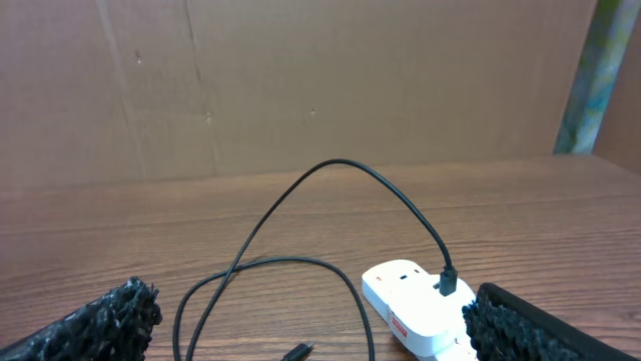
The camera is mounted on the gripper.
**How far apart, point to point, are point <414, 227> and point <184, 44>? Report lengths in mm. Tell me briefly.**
Measured point to point, point <414, 227> and point <184, 44> are 464 mm apart.

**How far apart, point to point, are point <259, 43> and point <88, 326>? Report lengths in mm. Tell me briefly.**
Measured point to point, point <259, 43> and point <88, 326> are 536 mm apart.

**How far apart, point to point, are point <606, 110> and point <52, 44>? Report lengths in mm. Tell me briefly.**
Measured point to point, point <606, 110> and point <52, 44> are 970 mm apart.

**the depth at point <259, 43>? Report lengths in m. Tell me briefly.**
Point <259, 43> appears at a camera distance of 0.536 m.

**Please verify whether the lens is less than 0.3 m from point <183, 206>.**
nope

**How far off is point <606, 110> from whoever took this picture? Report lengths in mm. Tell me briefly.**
The distance from the camera to point <606, 110> is 585 mm.

